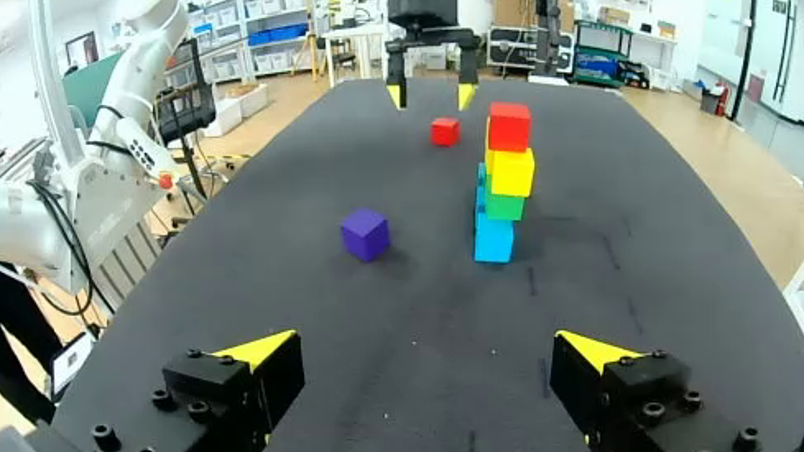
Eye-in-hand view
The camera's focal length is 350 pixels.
[request] Looking at the picture, what's the actual width of the small purple cube at (365,230) (mm)? A rough figure will do. Format: JSON
[reply] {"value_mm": 42}
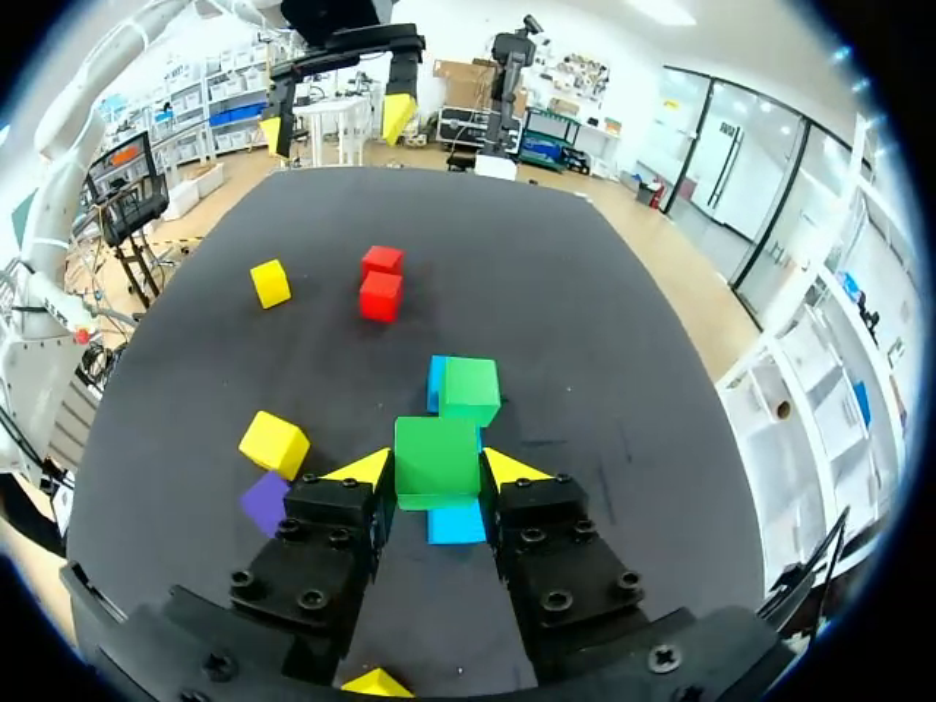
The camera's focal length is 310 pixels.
[request] Looking at the picture, what's the actual width of the red cube at (382,291) (mm)? A rough figure will do. Format: JSON
[reply] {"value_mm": 35}
